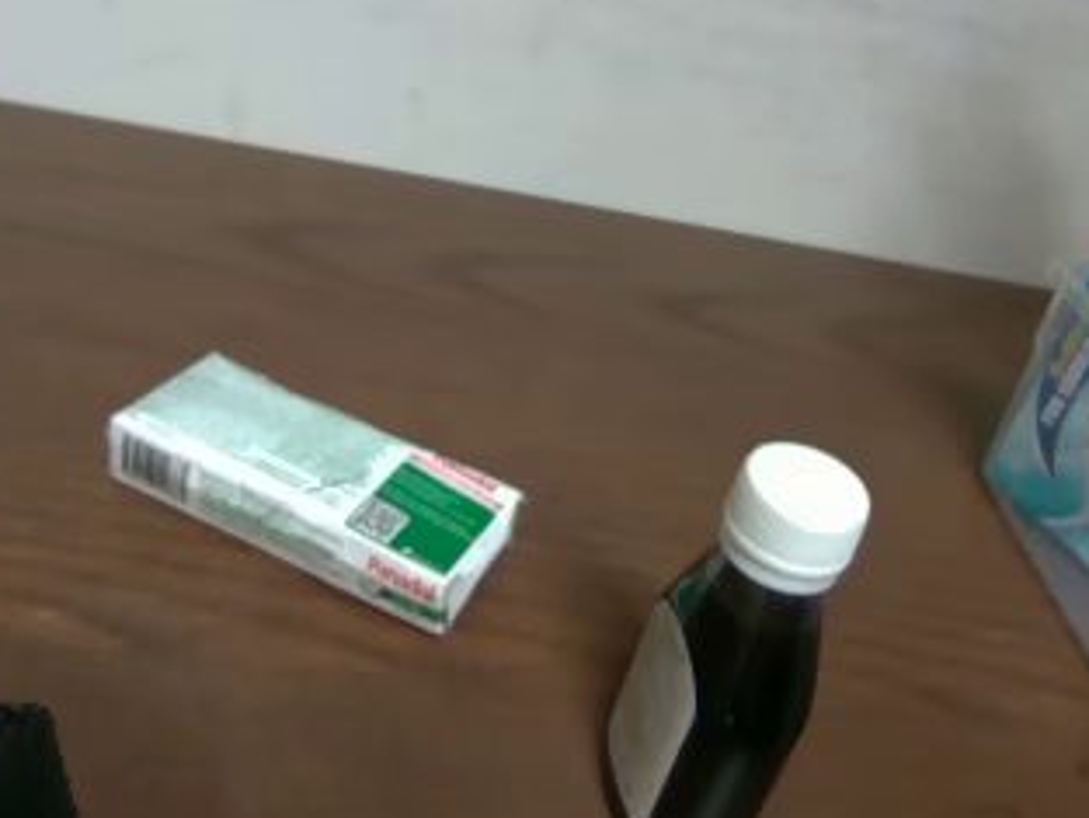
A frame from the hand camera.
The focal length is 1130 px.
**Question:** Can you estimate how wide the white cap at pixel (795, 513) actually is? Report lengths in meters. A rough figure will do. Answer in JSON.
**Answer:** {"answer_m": 0.03}

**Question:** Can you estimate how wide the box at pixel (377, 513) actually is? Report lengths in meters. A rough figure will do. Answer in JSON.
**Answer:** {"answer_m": 0.05}

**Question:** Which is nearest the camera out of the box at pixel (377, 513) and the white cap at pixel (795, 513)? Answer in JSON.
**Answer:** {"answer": "white cap"}

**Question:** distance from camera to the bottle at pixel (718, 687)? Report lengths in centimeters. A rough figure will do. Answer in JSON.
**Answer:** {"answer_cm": 26}

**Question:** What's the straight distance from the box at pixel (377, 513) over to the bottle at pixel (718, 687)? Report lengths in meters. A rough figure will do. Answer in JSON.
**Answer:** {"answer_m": 0.12}

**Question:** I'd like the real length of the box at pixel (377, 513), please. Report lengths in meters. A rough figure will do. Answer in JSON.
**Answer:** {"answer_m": 0.12}

